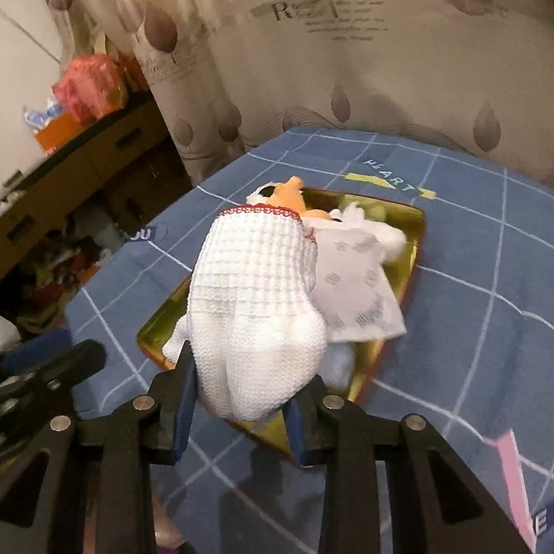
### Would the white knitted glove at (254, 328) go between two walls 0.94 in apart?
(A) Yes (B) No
B

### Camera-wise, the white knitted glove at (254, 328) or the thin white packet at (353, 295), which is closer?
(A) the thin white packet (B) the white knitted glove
B

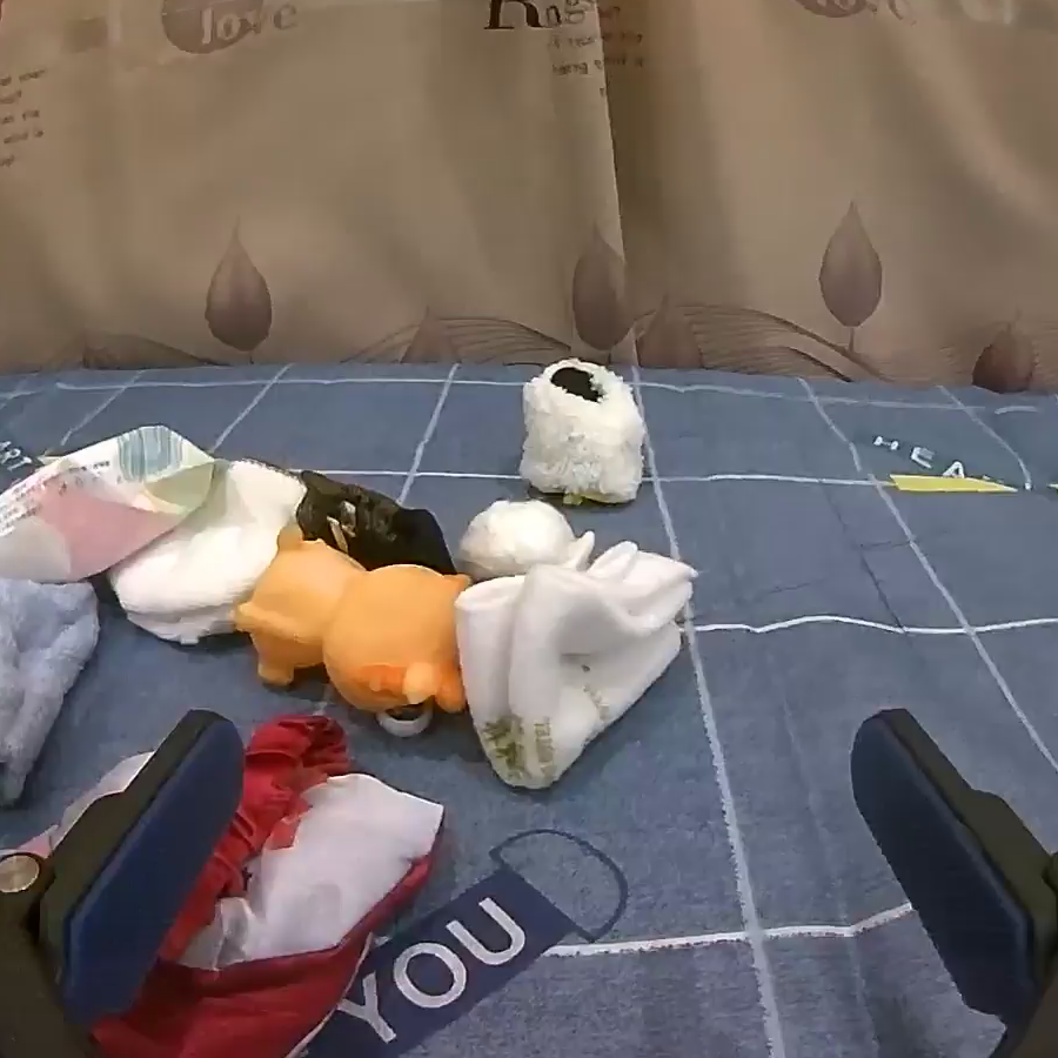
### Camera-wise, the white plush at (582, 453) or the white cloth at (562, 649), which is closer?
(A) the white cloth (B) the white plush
A

